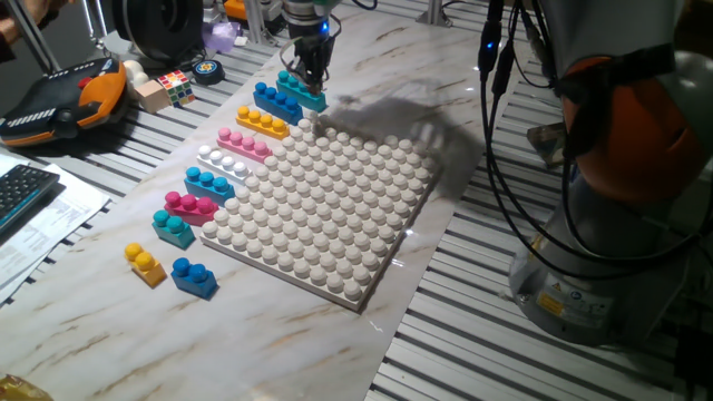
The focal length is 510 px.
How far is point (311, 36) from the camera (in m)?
0.914
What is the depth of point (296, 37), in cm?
92.3
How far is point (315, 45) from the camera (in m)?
0.930
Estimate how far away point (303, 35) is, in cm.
91.3
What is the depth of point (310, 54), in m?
0.961
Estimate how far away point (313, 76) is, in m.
1.003
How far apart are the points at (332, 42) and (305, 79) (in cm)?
9.7
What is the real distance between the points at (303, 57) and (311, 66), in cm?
4.7
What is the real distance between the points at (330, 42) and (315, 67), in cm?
6.5
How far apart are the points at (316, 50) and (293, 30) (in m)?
0.071
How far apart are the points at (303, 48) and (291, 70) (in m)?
0.048
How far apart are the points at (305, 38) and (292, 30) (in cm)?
2.8
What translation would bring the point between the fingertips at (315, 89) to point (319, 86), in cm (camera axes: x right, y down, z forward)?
0.7, -0.6, -0.3
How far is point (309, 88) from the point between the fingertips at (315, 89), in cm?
2.3
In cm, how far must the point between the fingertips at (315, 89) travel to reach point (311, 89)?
2.3
